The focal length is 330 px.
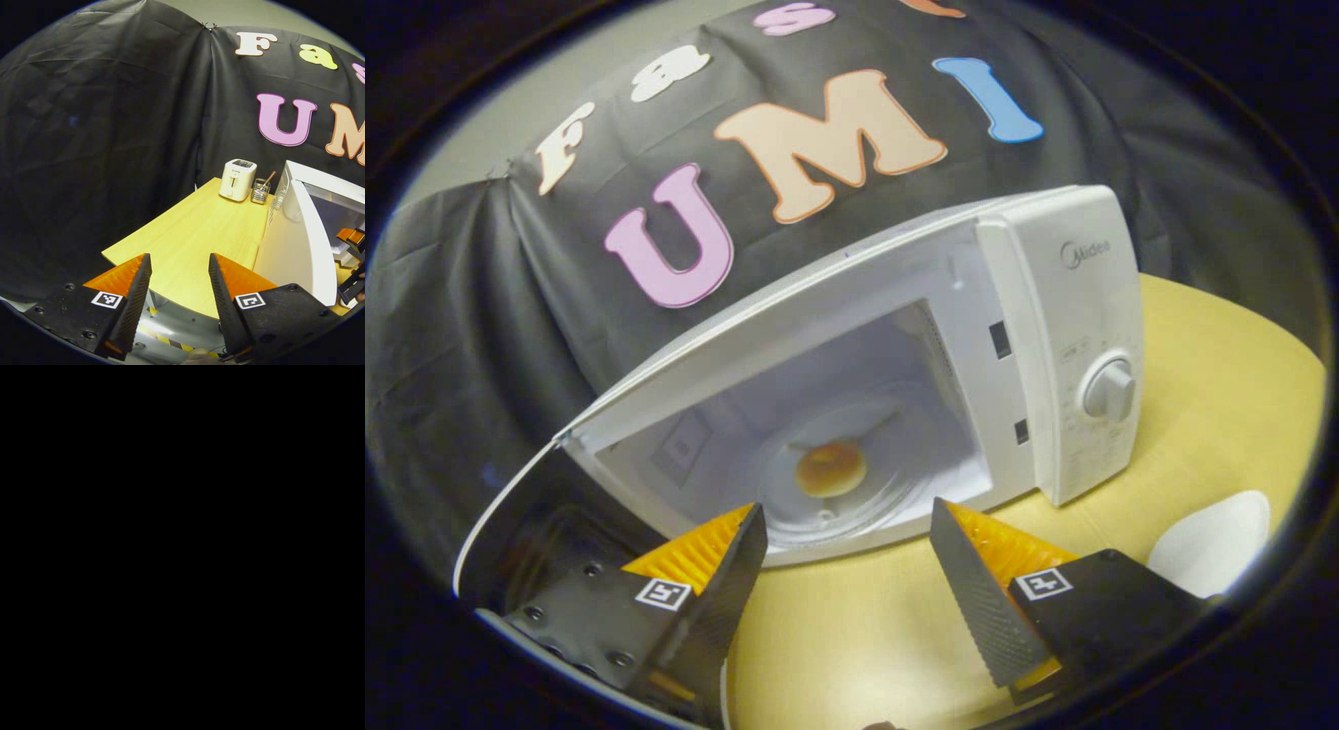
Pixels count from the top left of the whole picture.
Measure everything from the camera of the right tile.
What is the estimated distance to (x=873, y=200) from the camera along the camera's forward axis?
1.711 ft

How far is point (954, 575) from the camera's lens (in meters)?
0.095

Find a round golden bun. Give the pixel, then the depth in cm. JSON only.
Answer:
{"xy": [830, 468], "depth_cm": 32.2}

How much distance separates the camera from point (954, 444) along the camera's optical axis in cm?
29.0

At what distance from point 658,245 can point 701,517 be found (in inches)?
23.22

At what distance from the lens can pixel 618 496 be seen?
0.206 meters

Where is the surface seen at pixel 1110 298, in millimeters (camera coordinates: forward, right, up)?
(127, 137, 41)

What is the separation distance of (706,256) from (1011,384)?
0.597 meters

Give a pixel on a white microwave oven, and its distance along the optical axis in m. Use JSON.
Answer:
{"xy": [1065, 314], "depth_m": 0.131}

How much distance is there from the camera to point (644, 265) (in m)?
0.557

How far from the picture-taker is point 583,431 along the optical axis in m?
0.184

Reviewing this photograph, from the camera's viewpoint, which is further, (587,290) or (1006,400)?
(587,290)

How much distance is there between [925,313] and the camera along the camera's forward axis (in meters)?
0.179

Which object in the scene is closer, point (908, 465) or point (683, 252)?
point (908, 465)

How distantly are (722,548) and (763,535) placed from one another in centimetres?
3.7

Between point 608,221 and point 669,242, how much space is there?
0.647 feet

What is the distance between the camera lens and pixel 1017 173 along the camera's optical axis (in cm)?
48.3

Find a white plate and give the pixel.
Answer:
(1210, 532)

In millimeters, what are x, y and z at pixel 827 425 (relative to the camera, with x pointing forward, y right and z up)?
(394, -31, -86)

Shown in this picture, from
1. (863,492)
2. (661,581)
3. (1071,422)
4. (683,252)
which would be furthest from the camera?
(683,252)
